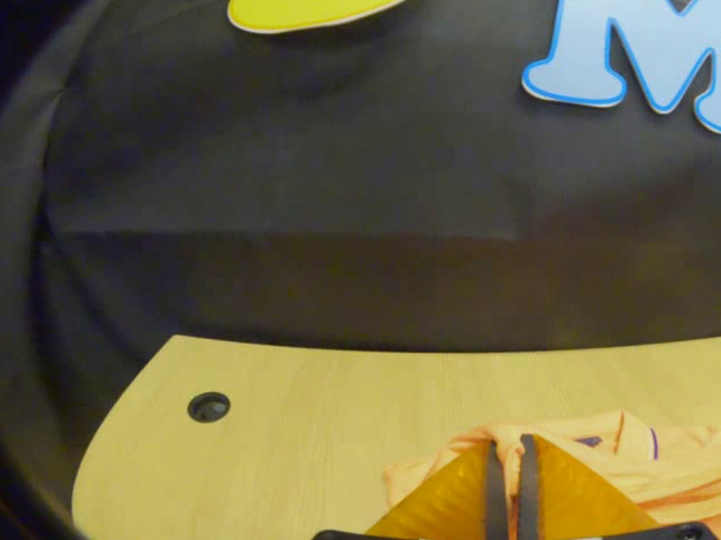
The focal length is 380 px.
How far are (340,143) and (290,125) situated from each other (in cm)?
6.9

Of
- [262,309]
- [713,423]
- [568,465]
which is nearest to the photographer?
[568,465]

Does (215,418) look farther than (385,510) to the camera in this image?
Yes

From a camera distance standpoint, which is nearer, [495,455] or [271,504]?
[495,455]

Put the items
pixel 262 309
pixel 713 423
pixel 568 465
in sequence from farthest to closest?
pixel 262 309
pixel 713 423
pixel 568 465

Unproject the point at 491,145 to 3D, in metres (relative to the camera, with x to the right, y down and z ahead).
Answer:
(0.128, -0.151, 0.350)

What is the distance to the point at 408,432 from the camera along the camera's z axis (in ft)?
1.080

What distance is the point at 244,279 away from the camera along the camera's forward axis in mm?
470

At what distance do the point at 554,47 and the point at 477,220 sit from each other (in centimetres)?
24.3

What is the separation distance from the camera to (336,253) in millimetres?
428

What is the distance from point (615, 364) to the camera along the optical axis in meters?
0.371

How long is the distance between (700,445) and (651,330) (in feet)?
0.774

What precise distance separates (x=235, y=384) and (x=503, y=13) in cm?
57.0

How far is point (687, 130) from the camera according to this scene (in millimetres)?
280

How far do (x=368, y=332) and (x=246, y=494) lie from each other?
0.894 feet

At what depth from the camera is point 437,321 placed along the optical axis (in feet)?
1.438

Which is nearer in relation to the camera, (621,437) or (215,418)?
(621,437)

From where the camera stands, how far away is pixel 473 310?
1.389 ft

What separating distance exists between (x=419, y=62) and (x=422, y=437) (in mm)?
435

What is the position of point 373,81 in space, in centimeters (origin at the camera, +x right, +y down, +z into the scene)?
(-0.6, -23.0, 35.7)

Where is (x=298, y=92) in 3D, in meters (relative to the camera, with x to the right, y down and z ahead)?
(-0.091, -0.223, 0.378)

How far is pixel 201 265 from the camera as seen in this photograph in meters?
0.477

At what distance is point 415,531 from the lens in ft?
0.247
